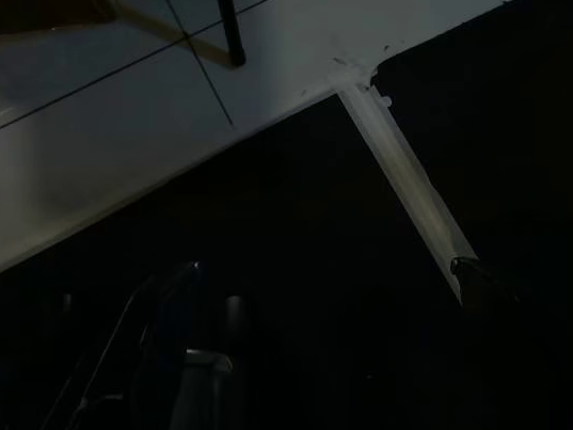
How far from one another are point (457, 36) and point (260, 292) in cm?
54.4

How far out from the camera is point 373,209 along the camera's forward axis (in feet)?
2.28

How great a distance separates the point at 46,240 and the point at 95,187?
11.5 centimetres

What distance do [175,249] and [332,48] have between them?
42.2 centimetres

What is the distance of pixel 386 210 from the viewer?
2.283ft

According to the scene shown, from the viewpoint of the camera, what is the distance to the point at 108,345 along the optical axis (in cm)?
7.6

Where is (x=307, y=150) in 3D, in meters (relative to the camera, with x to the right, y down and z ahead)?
(0.036, -0.105, 0.704)

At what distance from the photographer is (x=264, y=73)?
714mm

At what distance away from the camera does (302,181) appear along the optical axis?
2.297 feet

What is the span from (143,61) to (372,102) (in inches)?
15.25

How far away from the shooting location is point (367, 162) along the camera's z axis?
0.70 meters

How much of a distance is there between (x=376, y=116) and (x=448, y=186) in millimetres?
166

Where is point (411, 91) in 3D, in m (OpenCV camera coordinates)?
(0.210, -0.207, 0.713)

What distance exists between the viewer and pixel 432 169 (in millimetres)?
702

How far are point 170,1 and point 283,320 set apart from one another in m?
0.56

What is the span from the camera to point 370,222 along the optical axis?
0.69 metres

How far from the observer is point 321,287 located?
26.96 inches

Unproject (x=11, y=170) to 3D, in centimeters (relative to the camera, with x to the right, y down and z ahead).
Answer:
(-44.4, -7.2, 69.7)
